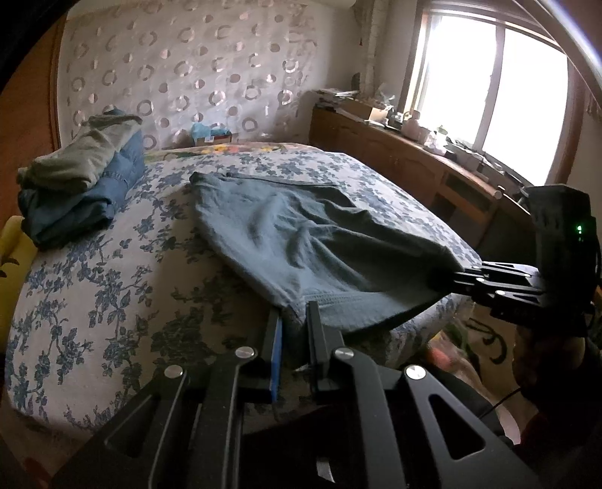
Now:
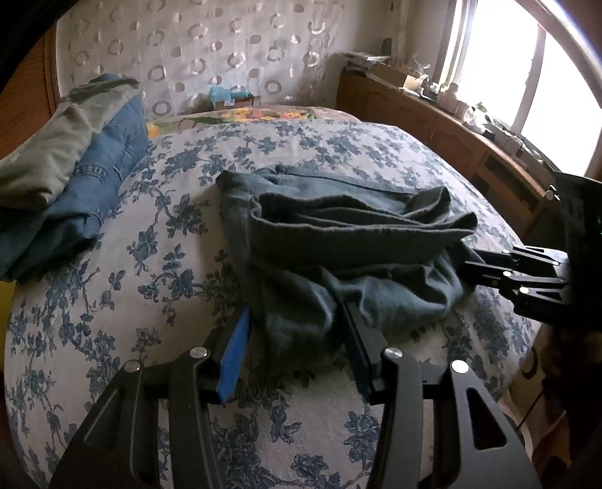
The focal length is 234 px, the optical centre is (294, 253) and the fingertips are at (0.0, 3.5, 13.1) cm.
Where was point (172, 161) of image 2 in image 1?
[164, 180]
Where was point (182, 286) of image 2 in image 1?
[169, 244]
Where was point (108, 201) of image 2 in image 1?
[120, 200]
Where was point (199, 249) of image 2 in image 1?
[180, 226]
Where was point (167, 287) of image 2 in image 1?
[159, 245]
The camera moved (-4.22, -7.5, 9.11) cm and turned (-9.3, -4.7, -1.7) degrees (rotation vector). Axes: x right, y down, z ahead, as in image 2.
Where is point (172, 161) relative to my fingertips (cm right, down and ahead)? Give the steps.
In image 1: (164, 180)
Lens distortion: too large to triangulate
Estimated depth ~ 25.0 cm
Right of the camera ~ -15.4 cm
Down from the camera ~ -11.7 cm
Offset = (right, down, depth) - fingertips = (-15.4, -11.7, 25.0) - (0.0, 3.5, 13.1) = (-15.4, -15.2, 11.9) cm
Between the fingers? no
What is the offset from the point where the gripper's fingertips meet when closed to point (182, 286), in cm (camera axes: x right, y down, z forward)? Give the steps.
In image 1: (169, 244)
Lens distortion: large, but it mostly cancels out here
Corrected for the turn = (169, 244) rotated by (9.3, 4.7, 1.7) degrees = (191, 203)
Parallax in y = 203 - 286 = -83 px
Pixels from centre = 203 - 253 = -50 px
Depth = (focal length * move down - pixels from centre * move ahead) / parallax = (234 * (-7.5) - (-50) * 9.11) / (-83) = (-1755 - (-455.5)) / (-83) = -1299.5 / (-83) = 15.7 cm
Right of the camera ~ -8.3 cm
Down from the camera ~ 2.4 cm
Offset = (right, down, depth) - fingertips = (-8.3, 2.4, 15.7) - (0.0, 3.5, 13.1) = (-8.3, -1.1, 2.6) cm
Between the fingers? no
